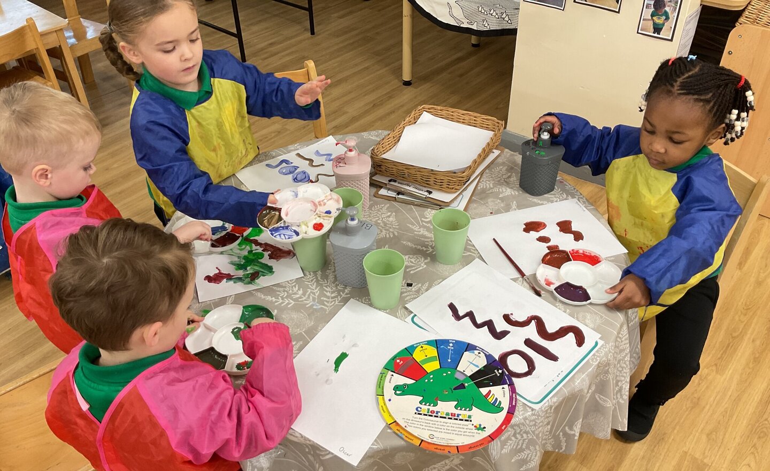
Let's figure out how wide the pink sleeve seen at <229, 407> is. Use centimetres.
roughly 16 centimetres
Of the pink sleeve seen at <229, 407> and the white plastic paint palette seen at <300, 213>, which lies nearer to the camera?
the pink sleeve
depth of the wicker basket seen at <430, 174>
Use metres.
roughly 1.74 metres
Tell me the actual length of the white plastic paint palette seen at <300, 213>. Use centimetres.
roughly 16 centimetres
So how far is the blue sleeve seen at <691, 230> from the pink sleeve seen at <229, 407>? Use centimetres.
roughly 92 centimetres
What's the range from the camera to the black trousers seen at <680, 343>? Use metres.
roughly 1.78 metres
